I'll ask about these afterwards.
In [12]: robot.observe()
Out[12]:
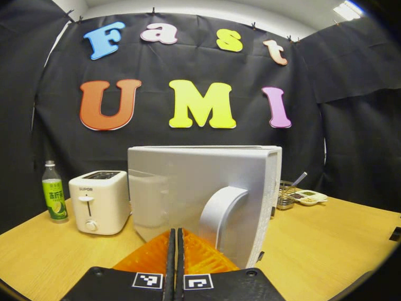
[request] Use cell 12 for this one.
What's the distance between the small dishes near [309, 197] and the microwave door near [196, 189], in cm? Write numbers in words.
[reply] sixty centimetres
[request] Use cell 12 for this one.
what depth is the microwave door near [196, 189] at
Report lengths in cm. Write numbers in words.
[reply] seventeen centimetres
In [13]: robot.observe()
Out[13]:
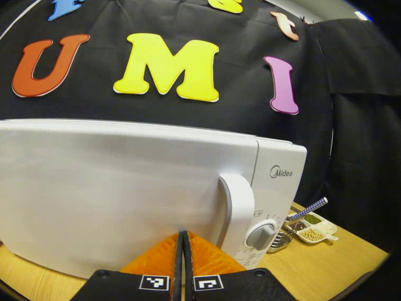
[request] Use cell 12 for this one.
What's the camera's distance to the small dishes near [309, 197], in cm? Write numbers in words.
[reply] fifty-five centimetres
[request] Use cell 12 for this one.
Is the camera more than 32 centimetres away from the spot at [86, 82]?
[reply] yes
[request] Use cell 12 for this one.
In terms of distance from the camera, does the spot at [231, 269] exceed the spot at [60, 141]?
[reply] no
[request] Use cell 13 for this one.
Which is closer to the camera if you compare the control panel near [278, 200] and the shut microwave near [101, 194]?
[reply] the shut microwave
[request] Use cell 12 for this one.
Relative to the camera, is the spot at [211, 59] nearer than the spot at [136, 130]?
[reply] no
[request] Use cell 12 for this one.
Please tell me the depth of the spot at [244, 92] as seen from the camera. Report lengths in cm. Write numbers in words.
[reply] eighty-five centimetres
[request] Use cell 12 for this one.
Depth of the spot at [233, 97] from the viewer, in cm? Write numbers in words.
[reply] eighty-three centimetres
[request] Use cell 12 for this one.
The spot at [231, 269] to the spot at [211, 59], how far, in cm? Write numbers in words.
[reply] one hundred one centimetres
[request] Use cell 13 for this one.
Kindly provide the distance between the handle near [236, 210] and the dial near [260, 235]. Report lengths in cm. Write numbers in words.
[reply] eight centimetres
